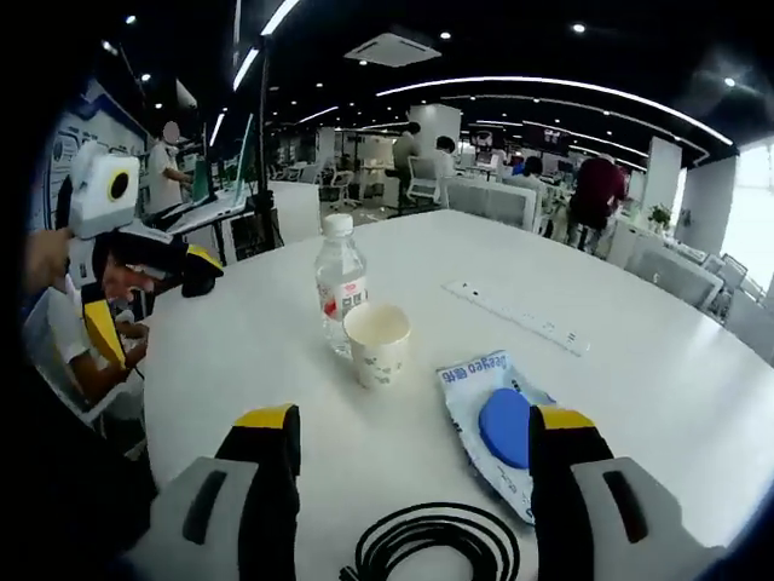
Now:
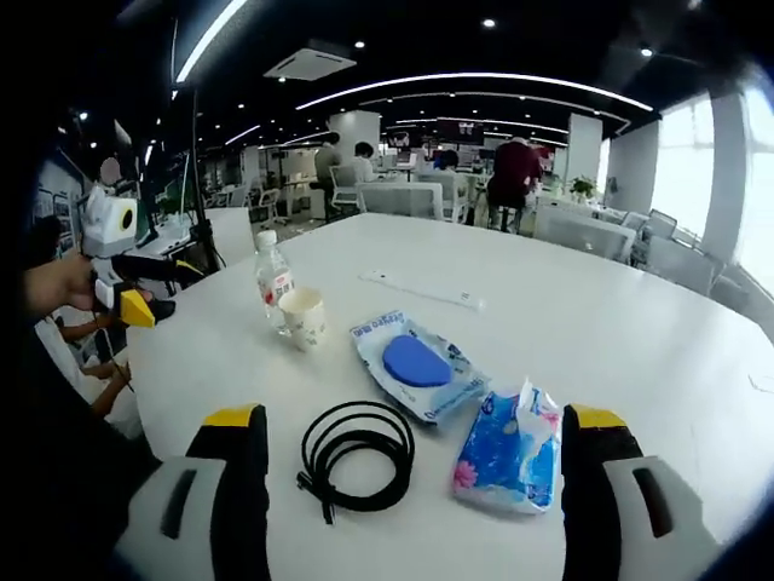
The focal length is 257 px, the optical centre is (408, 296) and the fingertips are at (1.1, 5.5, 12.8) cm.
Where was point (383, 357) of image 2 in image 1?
[480, 420]
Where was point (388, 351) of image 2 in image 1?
[486, 411]
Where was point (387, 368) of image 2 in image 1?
[484, 438]
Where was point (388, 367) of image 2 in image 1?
[485, 436]
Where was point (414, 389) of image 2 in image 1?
[515, 472]
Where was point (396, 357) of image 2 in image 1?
[495, 422]
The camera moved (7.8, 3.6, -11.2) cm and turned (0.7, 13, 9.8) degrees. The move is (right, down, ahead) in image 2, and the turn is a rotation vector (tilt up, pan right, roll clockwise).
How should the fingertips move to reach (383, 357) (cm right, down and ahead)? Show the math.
Same point in image 1: (480, 420)
Lens distortion: too large to triangulate
Estimated depth ≈ 36.6 cm
Right of the camera ≈ -3.6 cm
Down from the camera ≈ 8.9 cm
Offset = (right, down, depth) - fingertips = (-3.6, 8.9, 36.6) - (1.1, 5.5, 12.8) = (-4.7, 3.4, 23.8) cm
Between the fingers? no
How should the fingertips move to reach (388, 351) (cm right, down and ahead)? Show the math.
Same point in image 1: (486, 411)
Lens distortion: too large to triangulate
Estimated depth ≈ 37.7 cm
Right of the camera = (x - centre x) × depth / focal length = (388 - 408) × 37.7 / 257 = -2.9 cm
Down from the camera = (y - centre y) × depth / focal length = (351 - 296) × 37.7 / 257 = 8.1 cm
Offset = (right, down, depth) - fingertips = (-2.9, 8.1, 37.7) - (1.1, 5.5, 12.8) = (-4.0, 2.6, 24.9) cm
Between the fingers? no
